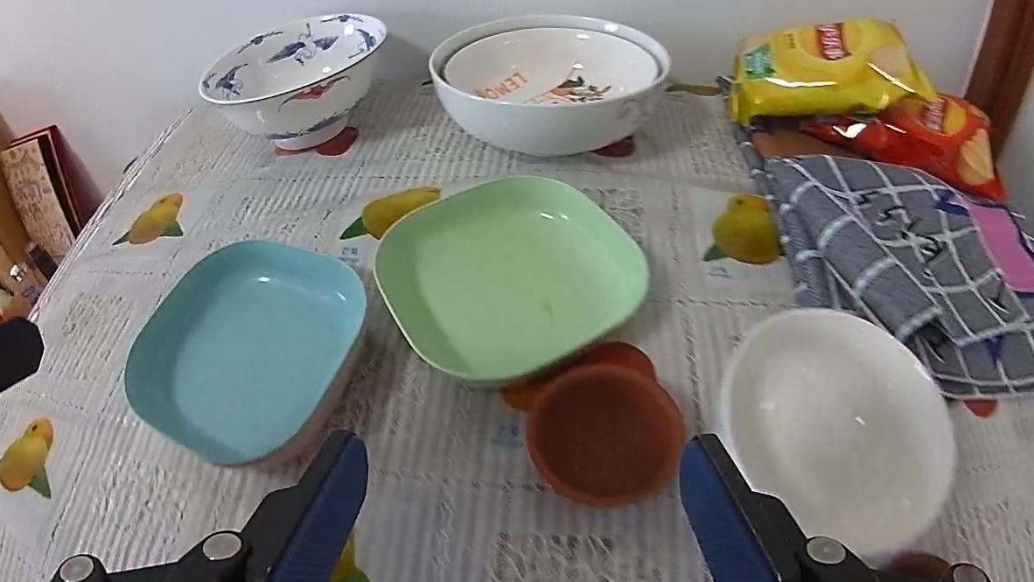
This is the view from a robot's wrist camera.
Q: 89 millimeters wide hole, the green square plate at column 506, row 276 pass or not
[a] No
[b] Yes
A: a
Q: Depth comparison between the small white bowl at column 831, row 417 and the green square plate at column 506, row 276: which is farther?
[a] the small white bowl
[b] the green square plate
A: b
